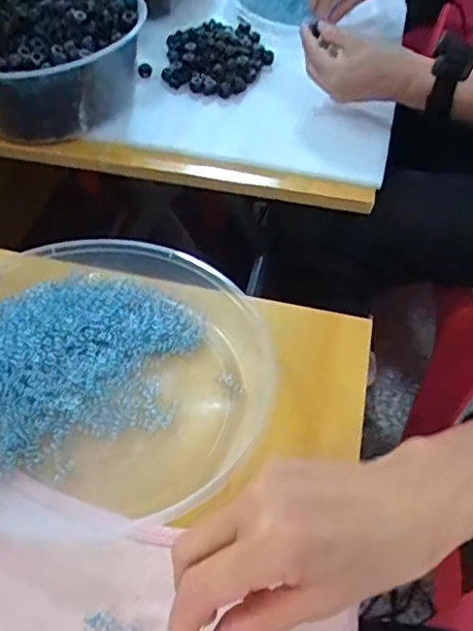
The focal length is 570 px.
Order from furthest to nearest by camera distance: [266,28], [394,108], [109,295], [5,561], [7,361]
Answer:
[266,28], [394,108], [109,295], [7,361], [5,561]

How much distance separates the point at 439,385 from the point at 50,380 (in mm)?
509

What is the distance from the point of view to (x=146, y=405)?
36.5 centimetres

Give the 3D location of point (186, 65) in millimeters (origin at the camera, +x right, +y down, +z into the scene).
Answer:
(-62, -302, 722)

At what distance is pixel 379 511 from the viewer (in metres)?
0.244

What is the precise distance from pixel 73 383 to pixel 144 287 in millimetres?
103

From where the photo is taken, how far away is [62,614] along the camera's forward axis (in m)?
0.281

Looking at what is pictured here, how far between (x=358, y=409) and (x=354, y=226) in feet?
1.014

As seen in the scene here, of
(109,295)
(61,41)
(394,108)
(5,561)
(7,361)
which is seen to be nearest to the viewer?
(5,561)

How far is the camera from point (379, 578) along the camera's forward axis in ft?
0.784

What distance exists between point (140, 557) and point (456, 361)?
0.507m

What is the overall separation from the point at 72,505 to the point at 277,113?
1.692 ft

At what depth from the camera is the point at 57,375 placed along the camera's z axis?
0.369 m

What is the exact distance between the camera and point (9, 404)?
35.1cm

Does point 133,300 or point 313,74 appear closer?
point 133,300

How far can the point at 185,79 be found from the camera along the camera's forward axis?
2.359 feet

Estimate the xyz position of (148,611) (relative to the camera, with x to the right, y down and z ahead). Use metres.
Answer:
(-0.046, 0.156, 0.284)

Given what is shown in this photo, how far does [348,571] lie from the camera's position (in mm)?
235

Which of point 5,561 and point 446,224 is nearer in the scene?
point 5,561

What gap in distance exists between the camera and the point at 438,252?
25.66 inches

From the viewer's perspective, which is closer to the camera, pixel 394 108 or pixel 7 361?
pixel 7 361

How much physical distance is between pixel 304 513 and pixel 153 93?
0.614 meters

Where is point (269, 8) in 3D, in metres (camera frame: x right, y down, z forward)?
(0.043, -0.420, 0.834)
